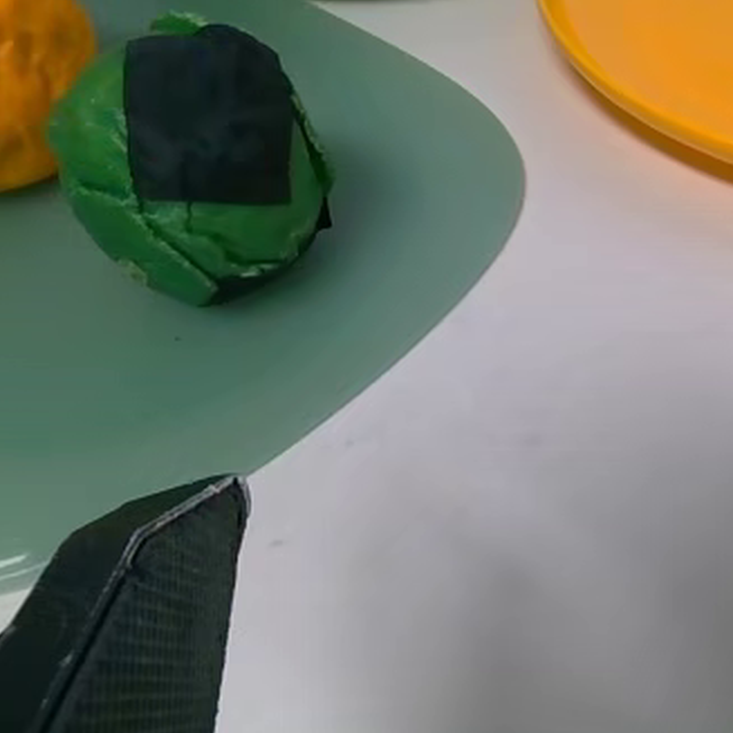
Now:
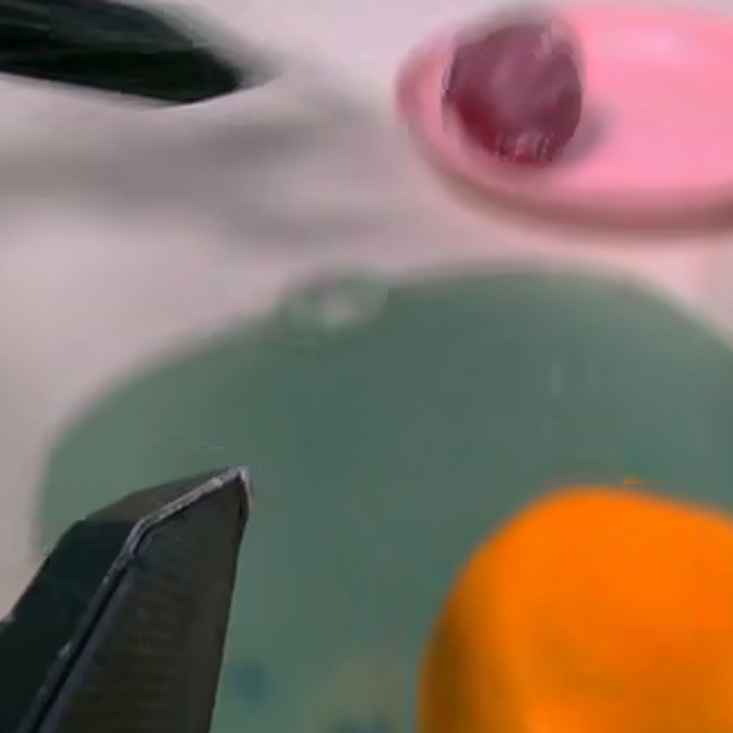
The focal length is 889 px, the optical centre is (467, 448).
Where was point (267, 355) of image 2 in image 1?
out of view
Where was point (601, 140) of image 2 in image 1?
out of view
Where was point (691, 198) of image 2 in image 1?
out of view
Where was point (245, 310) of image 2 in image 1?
out of view
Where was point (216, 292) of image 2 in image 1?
out of view
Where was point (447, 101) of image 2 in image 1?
out of view
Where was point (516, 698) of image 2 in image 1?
out of view
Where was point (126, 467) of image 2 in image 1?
out of view
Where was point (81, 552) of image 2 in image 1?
on the gripper
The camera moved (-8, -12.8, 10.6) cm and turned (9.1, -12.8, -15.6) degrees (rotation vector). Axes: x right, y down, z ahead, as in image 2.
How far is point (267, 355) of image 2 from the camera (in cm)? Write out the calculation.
Same point in image 1: out of view, so can't triangulate
Depth ≈ 27.6 cm
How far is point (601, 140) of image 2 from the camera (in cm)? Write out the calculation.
Same point in image 1: out of view, so can't triangulate
Depth ≈ 37.6 cm
